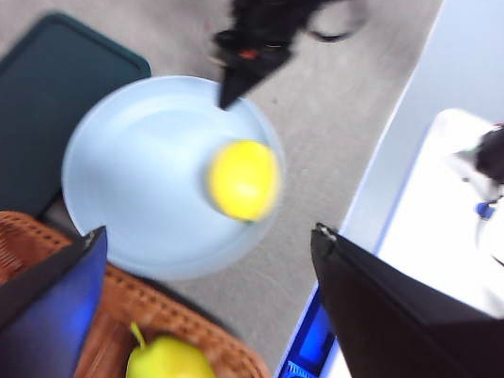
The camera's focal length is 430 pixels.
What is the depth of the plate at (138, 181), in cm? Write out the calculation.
Real size ≈ 22.1 cm
Edges: (148, 276), (195, 77)
Size in pixels = √((195 − 148)² + (276 − 77)²) = 204 px
Depth = focal length × real size / size in pixels = 430 × 22.1 / 204 = 46.6 cm
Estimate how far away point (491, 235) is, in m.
0.45
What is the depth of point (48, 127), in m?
0.49
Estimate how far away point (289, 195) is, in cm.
46.9
